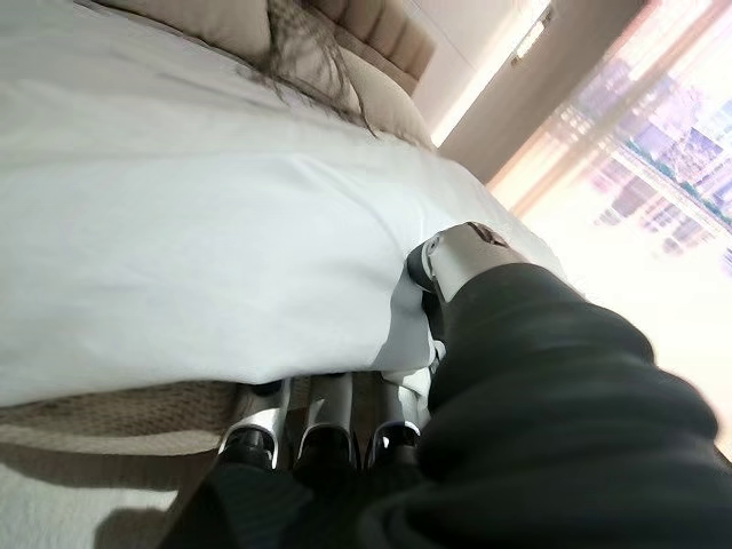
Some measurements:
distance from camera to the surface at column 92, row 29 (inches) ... 25
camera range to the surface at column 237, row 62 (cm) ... 96
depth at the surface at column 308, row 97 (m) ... 1.10
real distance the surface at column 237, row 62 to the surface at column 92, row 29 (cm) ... 39
